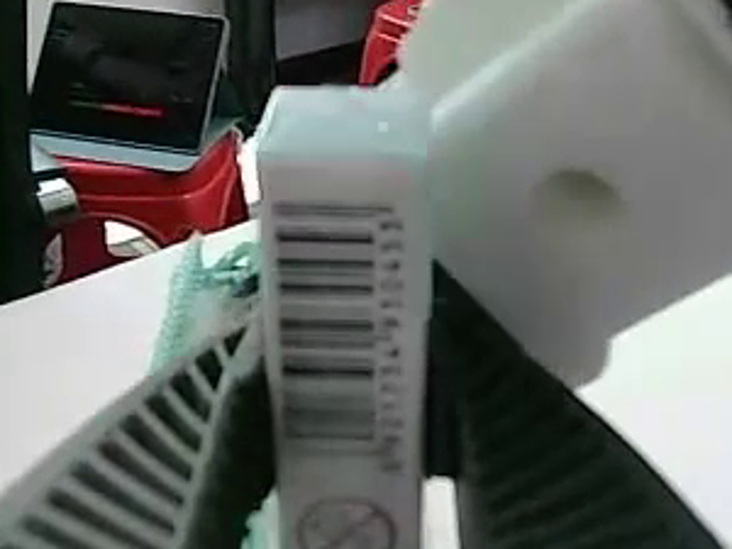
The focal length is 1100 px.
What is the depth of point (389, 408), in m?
0.11
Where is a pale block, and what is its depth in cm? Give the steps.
Location: (340, 355)
Edge pixels: (267, 364), (425, 364)
Apparent size = 425 - 267 = 158 px
Actual size ~ 1.6 cm
Depth = focal length * actual size / apparent size = 1100 * 1.6 / 158 = 11.1 cm
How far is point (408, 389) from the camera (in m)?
0.11
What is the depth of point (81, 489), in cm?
9.5
